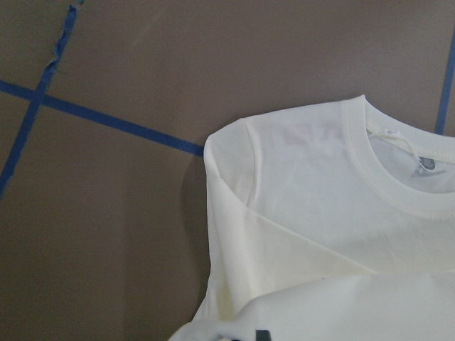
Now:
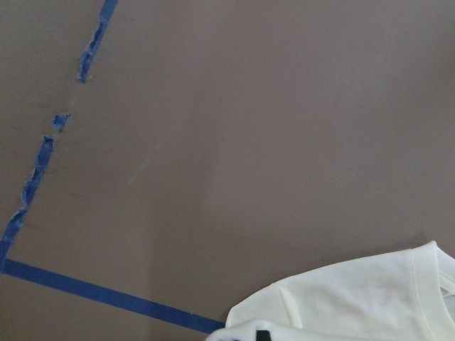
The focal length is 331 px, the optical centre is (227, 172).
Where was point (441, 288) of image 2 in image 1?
[367, 129]
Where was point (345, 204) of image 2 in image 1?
[297, 68]
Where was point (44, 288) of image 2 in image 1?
[73, 115]
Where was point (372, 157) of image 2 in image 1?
[320, 33]
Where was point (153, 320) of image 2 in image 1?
[153, 140]
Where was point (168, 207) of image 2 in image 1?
[163, 63]
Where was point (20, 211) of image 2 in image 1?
[53, 60]
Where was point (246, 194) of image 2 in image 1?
[222, 56]
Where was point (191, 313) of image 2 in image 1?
[180, 137]
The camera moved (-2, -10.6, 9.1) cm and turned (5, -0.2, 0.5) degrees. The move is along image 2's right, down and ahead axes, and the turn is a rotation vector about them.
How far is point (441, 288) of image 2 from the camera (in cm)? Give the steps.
Match in image 1: (367, 129)
Lens distortion: small
Corrected for the turn = (367, 129) rotated by (-5, 0.2, -0.5) degrees = (367, 157)
Disparity in y = 157 - 288 = -131 px
Pixels from centre = 157 - 172 = -15 px
Depth = (focal length * move down - pixels from centre * move ahead) / disparity = (331 * (-10.6) - (-15) * 9.1) / (-131) = (-3508.6 - (-136.5)) / (-131) = -3372.1 / (-131) = 25.7 cm
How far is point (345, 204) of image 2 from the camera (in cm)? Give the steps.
Match in image 1: (297, 68)
Lens distortion: small
Corrected for the turn = (297, 68) rotated by (-5, 0.2, -0.5) degrees = (296, 98)
Disparity in y = 98 - 204 = -106 px
Pixels from centre = 98 - 172 = -74 px
Depth = (focal length * move down - pixels from centre * move ahead) / disparity = (331 * (-10.6) - (-74) * 9.1) / (-106) = (-3508.6 - (-673.4)) / (-106) = -2835.2 / (-106) = 26.7 cm
